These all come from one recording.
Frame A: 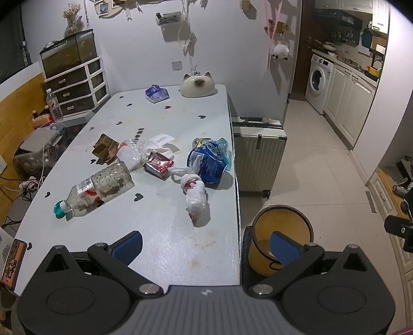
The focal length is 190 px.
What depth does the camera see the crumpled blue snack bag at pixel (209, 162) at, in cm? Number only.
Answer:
47.6
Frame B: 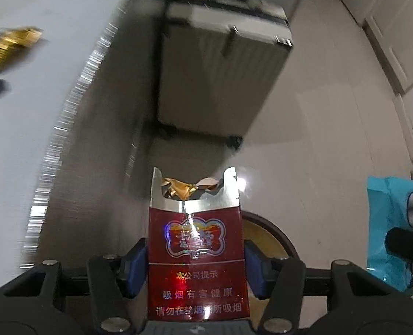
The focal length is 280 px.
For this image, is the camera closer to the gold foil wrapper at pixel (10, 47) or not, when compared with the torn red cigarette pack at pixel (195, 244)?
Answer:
no
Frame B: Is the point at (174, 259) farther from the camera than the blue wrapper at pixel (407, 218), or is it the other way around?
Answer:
blue wrapper at pixel (407, 218)
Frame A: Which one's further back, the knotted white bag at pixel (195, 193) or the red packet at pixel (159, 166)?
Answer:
red packet
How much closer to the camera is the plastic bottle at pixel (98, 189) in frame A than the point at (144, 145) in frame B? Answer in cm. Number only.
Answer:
32.1
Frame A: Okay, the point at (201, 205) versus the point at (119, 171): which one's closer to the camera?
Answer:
point at (201, 205)
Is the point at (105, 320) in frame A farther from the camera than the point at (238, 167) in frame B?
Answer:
no
